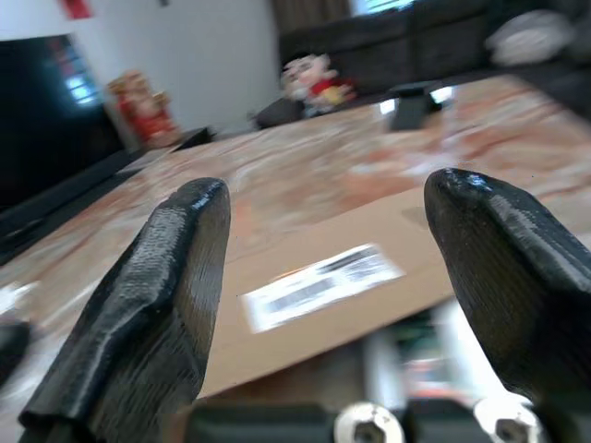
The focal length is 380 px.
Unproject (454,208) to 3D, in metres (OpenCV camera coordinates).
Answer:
(0.035, -0.002, 0.082)

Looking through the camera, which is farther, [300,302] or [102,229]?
[102,229]

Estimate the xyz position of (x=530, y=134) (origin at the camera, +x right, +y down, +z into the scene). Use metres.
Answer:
(0.300, -0.105, 0.470)

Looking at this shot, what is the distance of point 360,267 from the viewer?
27.0cm

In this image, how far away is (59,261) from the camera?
1.866 feet

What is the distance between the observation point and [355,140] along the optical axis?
0.652 m

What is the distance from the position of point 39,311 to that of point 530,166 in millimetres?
580

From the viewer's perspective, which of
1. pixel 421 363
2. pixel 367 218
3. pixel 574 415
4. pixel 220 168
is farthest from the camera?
pixel 220 168

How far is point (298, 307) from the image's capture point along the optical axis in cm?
24.8

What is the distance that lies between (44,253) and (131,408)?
0.692 metres

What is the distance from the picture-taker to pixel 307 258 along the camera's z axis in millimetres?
298

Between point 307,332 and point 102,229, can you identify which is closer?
point 307,332

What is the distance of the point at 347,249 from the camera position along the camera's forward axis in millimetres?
295

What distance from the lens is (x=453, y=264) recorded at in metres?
0.086

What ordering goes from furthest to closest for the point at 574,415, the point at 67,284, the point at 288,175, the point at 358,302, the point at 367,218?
the point at 288,175 → the point at 67,284 → the point at 367,218 → the point at 358,302 → the point at 574,415

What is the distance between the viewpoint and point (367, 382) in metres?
0.231

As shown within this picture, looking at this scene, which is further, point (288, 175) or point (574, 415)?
point (288, 175)

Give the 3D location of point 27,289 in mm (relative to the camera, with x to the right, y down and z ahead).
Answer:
(-322, 88, 452)

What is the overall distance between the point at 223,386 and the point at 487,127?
0.500m

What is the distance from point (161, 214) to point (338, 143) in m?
0.617

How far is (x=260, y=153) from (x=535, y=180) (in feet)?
1.656

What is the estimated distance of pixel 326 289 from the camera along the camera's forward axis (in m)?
0.258

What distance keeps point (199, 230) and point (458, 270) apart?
0.057 meters
